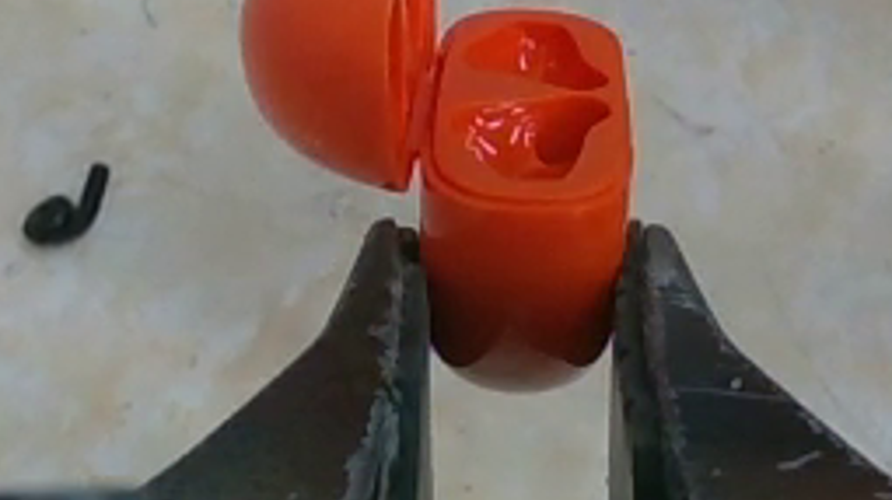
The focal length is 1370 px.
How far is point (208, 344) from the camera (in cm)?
38.3
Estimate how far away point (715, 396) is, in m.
0.10
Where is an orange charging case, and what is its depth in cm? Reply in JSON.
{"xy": [505, 117], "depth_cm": 13.3}
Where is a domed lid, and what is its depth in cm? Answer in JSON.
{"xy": [337, 22], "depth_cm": 12.2}
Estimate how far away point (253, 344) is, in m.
0.39
